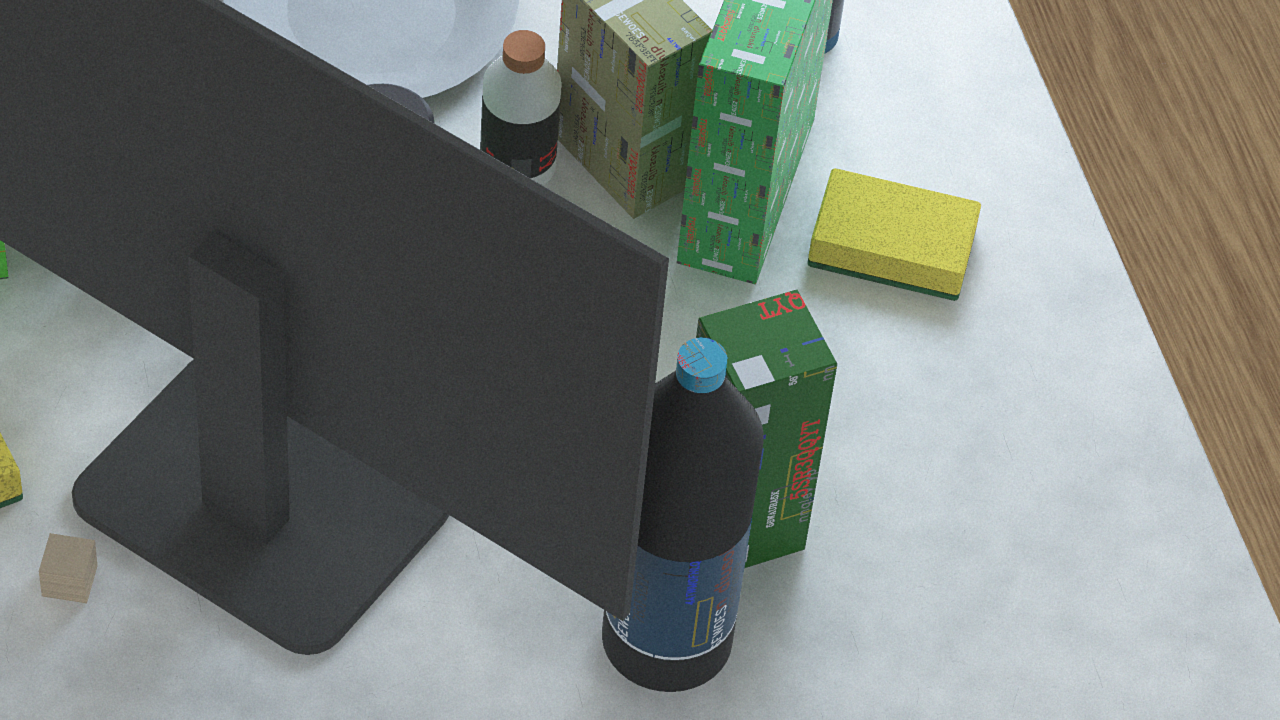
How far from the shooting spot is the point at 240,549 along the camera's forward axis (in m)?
2.470

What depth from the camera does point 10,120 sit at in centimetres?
234.9

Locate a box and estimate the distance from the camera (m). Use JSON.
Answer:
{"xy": [630, 94], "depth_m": 2.583}

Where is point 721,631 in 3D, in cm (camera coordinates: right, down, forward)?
(5.3, 17.7, 240.1)

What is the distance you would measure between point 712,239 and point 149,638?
1.637 ft

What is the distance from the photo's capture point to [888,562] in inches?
98.77

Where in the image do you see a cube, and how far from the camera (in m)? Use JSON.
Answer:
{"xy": [68, 568], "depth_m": 2.428}

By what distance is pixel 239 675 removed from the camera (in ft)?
7.948

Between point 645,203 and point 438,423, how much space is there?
17.05 inches

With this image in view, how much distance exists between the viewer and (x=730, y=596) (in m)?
2.374

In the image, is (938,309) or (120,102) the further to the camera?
(938,309)

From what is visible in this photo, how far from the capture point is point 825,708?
95.89 inches

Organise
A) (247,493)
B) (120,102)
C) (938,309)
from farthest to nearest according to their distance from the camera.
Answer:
1. (938,309)
2. (247,493)
3. (120,102)

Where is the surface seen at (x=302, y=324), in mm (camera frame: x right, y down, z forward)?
(-211, -22, 2303)

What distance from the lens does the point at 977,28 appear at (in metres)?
2.809

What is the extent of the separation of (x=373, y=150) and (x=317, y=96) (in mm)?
45

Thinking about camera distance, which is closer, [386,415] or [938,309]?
[386,415]

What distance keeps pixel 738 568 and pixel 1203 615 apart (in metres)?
0.353

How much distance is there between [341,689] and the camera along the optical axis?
2421 millimetres
